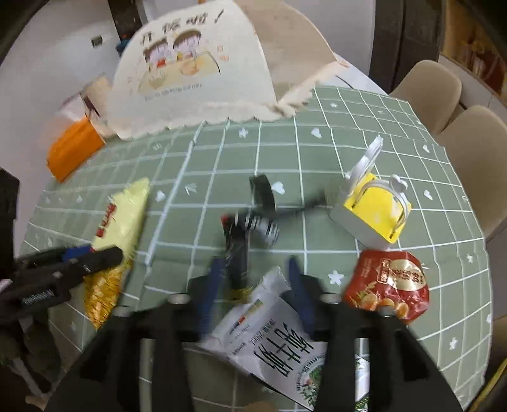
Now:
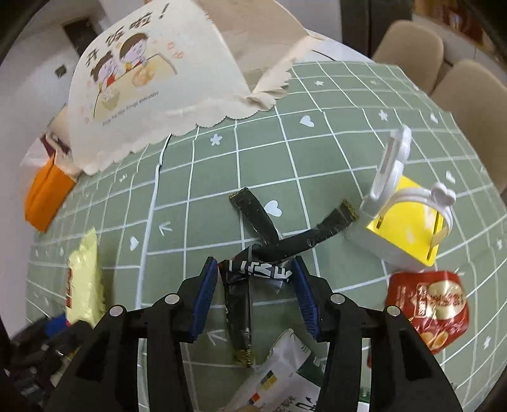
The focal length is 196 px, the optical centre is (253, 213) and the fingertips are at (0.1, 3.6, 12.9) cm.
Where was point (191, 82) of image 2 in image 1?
[231, 83]
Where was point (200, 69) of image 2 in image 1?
[240, 74]
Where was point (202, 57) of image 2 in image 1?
[244, 65]
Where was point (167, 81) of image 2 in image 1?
[211, 77]
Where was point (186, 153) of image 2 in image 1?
[217, 138]
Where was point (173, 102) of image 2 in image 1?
[212, 96]
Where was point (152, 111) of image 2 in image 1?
[192, 99]
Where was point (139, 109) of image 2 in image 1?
[181, 95]
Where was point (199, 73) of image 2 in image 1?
[239, 77]
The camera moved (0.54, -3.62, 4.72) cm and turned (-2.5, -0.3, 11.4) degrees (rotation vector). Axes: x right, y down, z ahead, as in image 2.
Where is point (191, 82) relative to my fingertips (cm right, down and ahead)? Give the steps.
Match in image 1: (231, 83)
Lens distortion: too large to triangulate
Depth by eye ≈ 20.7 cm
Right of the camera ≈ -8.2 cm
Down from the camera ≈ -17.3 cm
From the fingertips = (right, down, depth) − fingertips = (-8.2, -17.3, 20.7) − (0.1, 3.6, 12.9) = (-8.3, -20.9, 7.8) cm
If I closed now, would that point be between the fingertips? no
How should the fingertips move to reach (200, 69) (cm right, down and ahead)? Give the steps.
Match in image 1: (240, 74)
Lens distortion: too large to triangulate
Depth by eye ≈ 19.8 cm
Right of the camera ≈ -6.9 cm
Down from the camera ≈ -18.7 cm
From the fingertips = (right, down, depth) − fingertips = (-6.9, -18.7, 19.8) − (0.1, 3.6, 12.9) = (-7.0, -22.3, 6.9) cm
If I closed now, would that point be between the fingertips? no
